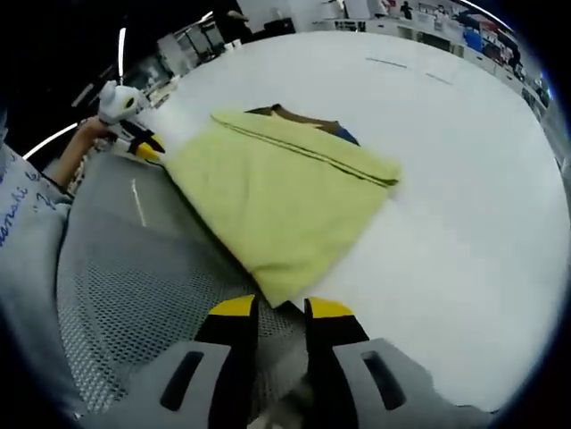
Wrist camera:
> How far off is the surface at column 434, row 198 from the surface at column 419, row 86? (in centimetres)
29.7 cm.
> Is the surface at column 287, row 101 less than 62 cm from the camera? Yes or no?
Yes.
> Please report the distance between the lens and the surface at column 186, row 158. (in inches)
12.3 in.
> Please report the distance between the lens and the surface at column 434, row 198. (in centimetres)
14.6 cm.
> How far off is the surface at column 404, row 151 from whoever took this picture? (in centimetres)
18.4 cm.
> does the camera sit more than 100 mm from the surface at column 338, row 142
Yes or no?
Yes.
